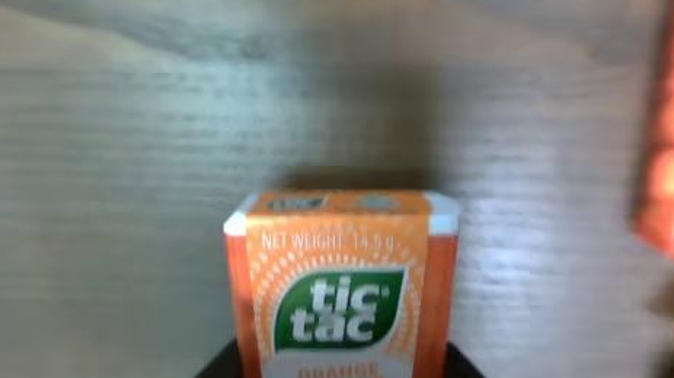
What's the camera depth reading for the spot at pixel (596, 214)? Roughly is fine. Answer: Somewhere near 11 cm.
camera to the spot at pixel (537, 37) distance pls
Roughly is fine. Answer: About 10 cm from the camera.
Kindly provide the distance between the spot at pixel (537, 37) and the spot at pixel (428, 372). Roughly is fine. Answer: About 7 cm, straight-line.
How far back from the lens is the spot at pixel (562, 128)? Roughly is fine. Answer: About 10 cm.
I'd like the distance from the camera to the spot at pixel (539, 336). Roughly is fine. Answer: 11 cm.
